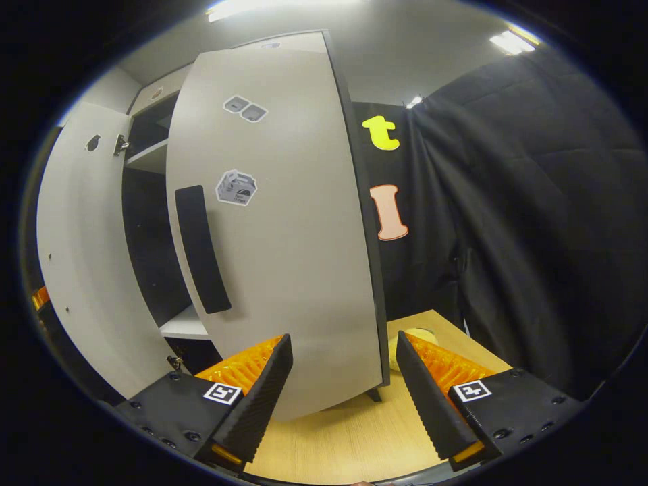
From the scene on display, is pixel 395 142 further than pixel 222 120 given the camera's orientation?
Yes

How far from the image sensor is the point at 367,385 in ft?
1.003

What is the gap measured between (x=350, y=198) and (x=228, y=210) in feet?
0.487

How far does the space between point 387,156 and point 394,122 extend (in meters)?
0.320

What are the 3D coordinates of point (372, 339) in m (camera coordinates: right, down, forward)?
(0.072, 0.169, 0.296)

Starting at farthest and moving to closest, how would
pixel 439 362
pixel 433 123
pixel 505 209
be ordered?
pixel 433 123 > pixel 505 209 > pixel 439 362

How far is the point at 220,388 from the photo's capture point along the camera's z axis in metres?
0.063

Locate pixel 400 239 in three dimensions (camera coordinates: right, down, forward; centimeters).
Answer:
(37.5, -2.2, 100.4)

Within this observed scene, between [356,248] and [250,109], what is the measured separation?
24.9 centimetres

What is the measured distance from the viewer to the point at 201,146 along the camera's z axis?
19.3 cm

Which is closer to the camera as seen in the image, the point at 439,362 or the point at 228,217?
the point at 439,362

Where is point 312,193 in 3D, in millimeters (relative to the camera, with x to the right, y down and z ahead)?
(-14, -67, 248)

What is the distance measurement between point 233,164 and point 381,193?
86.5 centimetres

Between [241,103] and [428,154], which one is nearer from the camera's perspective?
[241,103]

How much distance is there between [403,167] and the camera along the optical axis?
3.349ft

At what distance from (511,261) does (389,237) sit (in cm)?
57.1

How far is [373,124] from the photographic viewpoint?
1.016 metres

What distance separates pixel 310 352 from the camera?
0.857 feet

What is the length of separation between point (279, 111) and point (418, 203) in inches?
37.38

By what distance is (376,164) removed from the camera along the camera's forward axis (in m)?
0.989

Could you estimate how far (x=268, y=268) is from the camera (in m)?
0.235

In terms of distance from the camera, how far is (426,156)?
0.998 meters

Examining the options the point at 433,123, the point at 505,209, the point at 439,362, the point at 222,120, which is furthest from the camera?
the point at 433,123
